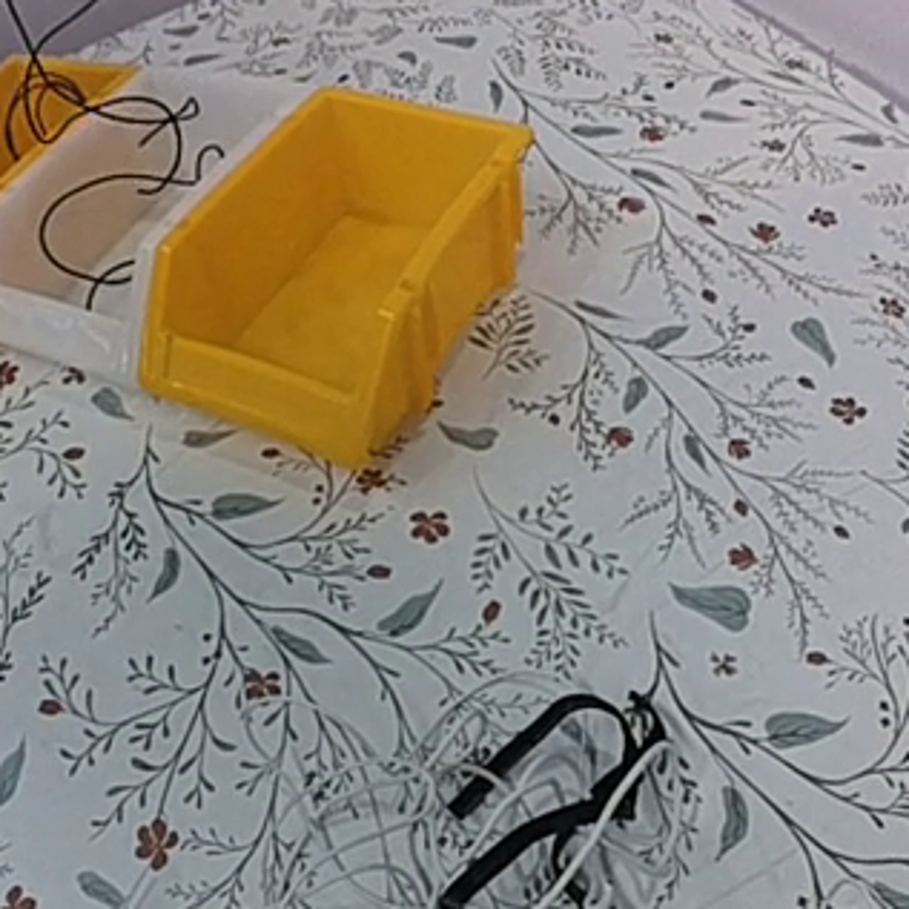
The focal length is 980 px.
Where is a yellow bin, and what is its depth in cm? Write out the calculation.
Location: (325, 279)
Edges: (198, 206), (474, 312)
Size in pixels = sqrt((474 - 198)^2 + (312 - 206)^2) = 296 px
True size ≈ 13.5 cm
Distance = focal length * true size / size in pixels = 980 * 13.5 / 296 = 44.7 cm
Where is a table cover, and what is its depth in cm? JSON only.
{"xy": [807, 451], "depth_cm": 40.6}
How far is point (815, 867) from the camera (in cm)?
31.8
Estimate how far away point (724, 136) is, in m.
0.526
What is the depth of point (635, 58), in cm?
57.9
